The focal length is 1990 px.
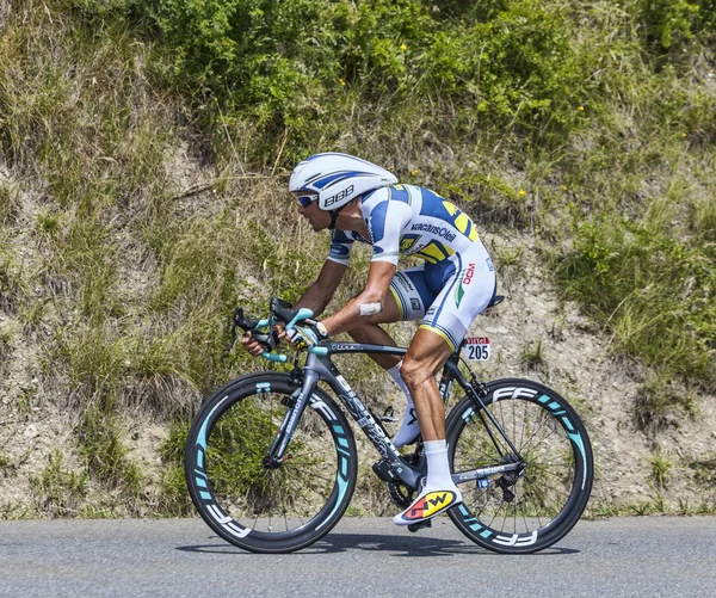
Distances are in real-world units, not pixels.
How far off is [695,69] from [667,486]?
7.17m

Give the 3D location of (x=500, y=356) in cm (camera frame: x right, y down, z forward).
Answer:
(116, 47, 1625)

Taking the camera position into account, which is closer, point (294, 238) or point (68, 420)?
point (68, 420)

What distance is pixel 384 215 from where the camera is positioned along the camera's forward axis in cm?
1066

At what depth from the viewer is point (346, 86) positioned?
18.7 m

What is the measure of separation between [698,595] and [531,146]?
10489 millimetres

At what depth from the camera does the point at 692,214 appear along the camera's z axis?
1881cm

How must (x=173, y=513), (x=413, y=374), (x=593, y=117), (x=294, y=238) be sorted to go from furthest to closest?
(x=593, y=117) > (x=294, y=238) > (x=173, y=513) > (x=413, y=374)

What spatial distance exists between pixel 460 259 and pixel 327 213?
2.86 ft

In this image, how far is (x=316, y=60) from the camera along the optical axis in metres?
18.4

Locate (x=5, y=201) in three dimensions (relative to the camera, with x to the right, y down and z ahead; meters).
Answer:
(-2.74, -0.76, 15.48)

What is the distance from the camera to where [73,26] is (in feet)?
57.0

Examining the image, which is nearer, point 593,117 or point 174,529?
point 174,529

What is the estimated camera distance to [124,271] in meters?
15.6

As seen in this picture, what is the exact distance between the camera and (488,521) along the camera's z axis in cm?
1177

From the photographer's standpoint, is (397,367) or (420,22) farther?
(420,22)

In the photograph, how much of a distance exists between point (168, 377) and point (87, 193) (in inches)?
88.7

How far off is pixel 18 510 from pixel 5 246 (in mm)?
2672

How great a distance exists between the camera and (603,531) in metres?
12.8

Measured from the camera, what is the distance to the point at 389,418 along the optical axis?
36.9 feet

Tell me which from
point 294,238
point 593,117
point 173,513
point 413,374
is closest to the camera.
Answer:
point 413,374

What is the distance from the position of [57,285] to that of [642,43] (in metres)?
8.55

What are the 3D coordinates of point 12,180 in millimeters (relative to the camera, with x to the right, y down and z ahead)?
(-2744, -938, 15844)
